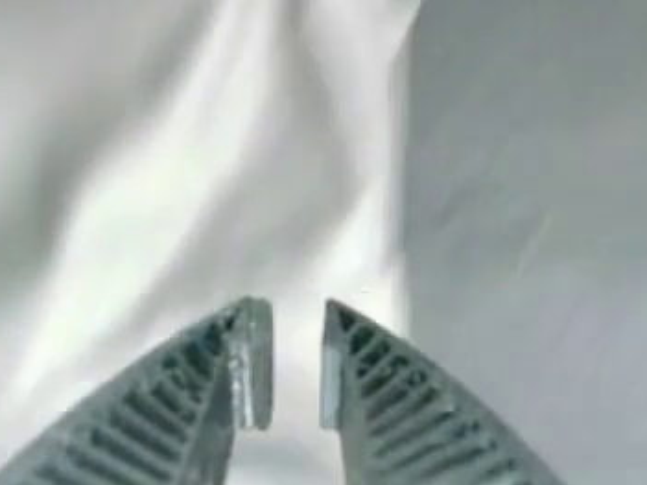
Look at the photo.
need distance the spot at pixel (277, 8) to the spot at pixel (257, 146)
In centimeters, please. 3.6cm.
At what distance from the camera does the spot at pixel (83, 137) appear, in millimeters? 216mm.
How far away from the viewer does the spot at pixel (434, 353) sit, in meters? 0.238m.
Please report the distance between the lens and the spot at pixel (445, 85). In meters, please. 0.215m.
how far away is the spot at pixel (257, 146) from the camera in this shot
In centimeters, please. 21.8cm.
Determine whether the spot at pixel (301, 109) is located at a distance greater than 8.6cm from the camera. Yes.
